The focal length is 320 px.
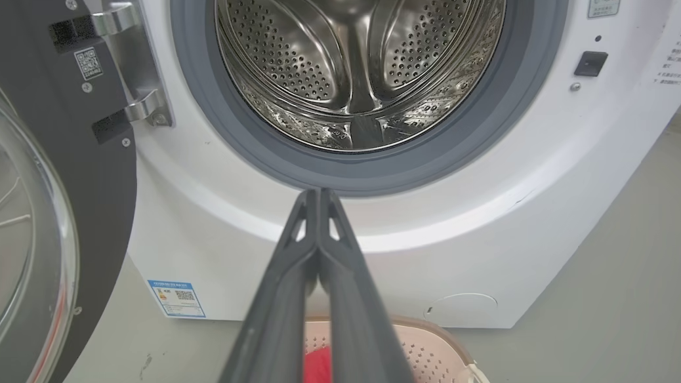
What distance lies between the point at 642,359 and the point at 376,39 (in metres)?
0.765

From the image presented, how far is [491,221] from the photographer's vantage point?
391 millimetres

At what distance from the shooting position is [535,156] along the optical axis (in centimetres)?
35.4

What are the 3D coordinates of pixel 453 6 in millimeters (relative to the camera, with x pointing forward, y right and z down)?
(633, 227, -370)

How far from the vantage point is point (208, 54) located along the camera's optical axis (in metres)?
0.284

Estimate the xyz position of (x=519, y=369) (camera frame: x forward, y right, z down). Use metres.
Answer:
(0.548, 0.298, 0.295)

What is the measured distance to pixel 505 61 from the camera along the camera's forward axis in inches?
12.32

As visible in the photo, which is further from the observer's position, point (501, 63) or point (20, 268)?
point (501, 63)

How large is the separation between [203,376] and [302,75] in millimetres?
602

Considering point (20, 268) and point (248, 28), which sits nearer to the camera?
point (20, 268)

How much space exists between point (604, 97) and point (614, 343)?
51.5 cm

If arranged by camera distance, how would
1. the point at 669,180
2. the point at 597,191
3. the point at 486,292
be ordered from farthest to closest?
the point at 669,180
the point at 486,292
the point at 597,191

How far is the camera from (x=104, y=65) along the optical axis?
235mm

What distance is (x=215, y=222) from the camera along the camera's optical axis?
39.1cm

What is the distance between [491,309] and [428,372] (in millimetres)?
147

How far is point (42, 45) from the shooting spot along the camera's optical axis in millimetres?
192

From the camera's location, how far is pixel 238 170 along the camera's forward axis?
1.202 feet

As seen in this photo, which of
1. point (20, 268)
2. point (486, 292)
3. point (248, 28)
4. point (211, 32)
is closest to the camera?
point (20, 268)

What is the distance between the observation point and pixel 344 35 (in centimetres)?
65.9

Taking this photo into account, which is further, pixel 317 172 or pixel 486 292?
pixel 486 292

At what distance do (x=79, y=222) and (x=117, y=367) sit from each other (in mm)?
389

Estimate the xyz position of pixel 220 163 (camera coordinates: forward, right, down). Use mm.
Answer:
(360, -136, -32)

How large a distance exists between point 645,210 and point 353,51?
0.868 m
